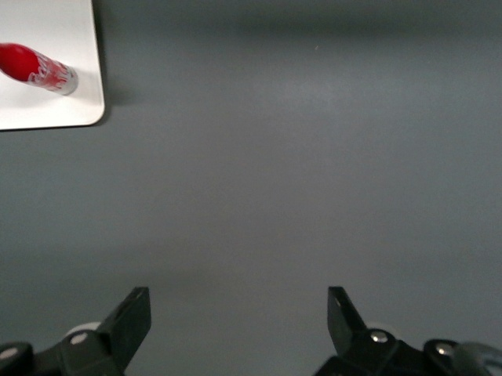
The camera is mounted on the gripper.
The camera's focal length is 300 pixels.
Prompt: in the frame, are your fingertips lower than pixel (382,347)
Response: no

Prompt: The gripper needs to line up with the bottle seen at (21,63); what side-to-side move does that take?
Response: left by 30.3 cm

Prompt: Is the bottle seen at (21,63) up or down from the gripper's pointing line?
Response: up

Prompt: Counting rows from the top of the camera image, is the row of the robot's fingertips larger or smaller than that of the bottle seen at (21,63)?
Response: larger

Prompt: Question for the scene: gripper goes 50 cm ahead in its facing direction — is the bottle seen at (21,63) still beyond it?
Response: no

